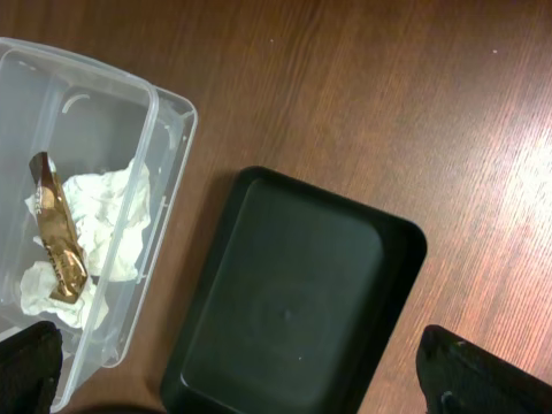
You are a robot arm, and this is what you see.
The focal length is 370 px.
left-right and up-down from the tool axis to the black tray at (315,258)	right: 79 millimetres, down: 136 millimetres
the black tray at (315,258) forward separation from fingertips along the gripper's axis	255 millimetres
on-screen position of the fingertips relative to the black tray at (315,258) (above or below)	below
